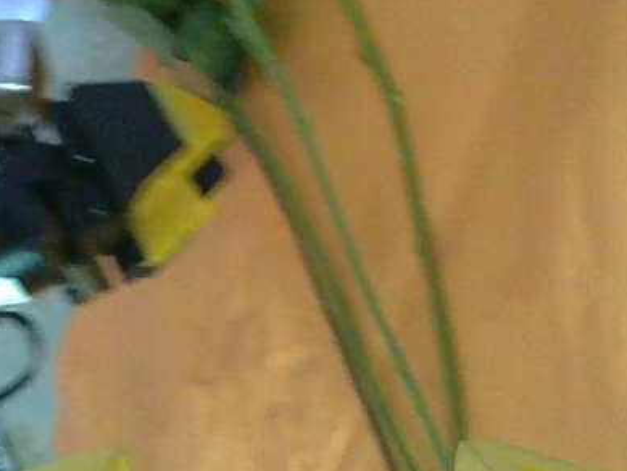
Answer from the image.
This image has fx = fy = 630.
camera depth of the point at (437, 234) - 10.8 inches
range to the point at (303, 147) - 13.0 inches
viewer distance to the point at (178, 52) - 14.2 inches
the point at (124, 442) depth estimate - 17.9 inches
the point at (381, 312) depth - 11.3 inches
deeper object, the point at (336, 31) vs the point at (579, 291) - the point at (336, 31)
